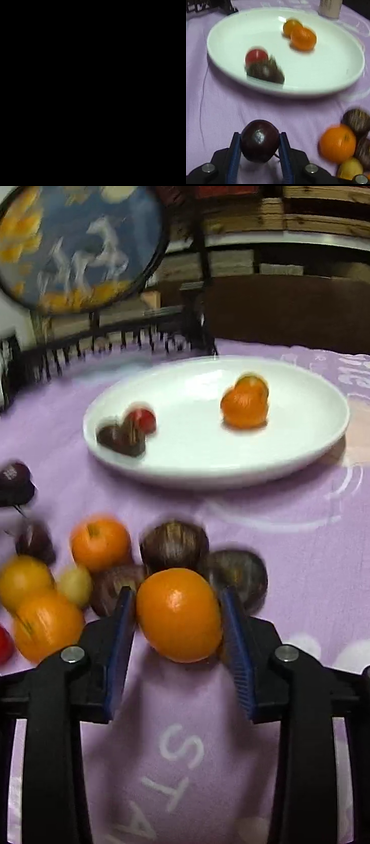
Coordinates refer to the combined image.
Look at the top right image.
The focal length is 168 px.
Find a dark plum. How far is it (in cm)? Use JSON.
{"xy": [259, 144], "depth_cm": 10.4}
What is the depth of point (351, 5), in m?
1.03
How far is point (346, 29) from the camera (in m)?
0.37
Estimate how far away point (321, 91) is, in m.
0.17
